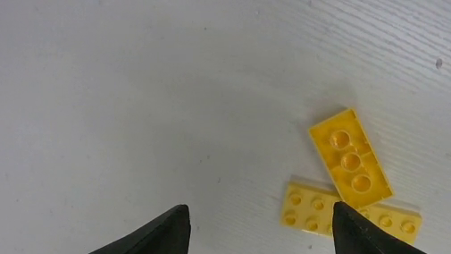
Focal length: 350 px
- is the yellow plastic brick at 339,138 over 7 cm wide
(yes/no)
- No
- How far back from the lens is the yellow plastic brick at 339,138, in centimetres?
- Around 22.1 cm
